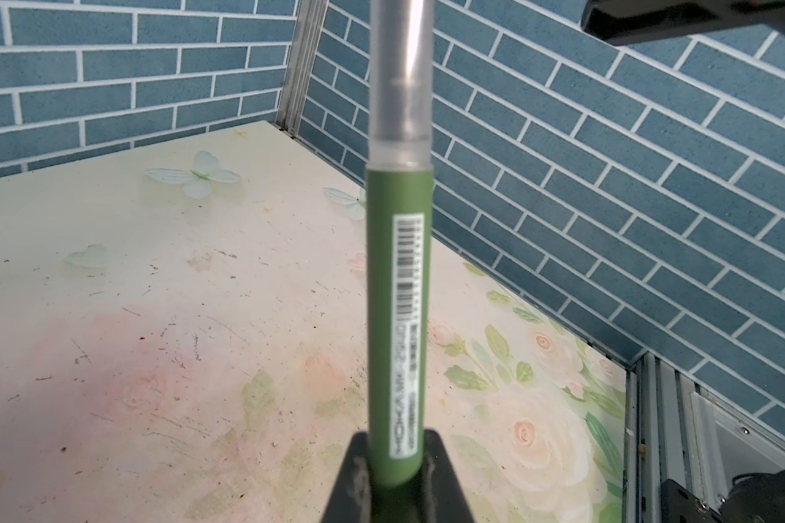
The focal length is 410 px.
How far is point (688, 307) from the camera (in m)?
0.584
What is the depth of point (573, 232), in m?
0.628
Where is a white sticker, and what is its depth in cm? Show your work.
Location: (405, 223)
Edge pixels: (403, 458), (408, 214)
Size in the image = sqrt((408 - 403)**2 + (458 - 214)**2) = 244 px
Physical size ~ 4.4 cm
Distance from the camera = focal length * physical size / size in the image = 410 * 4.4 / 244 = 7.4 cm
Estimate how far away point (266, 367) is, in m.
0.390
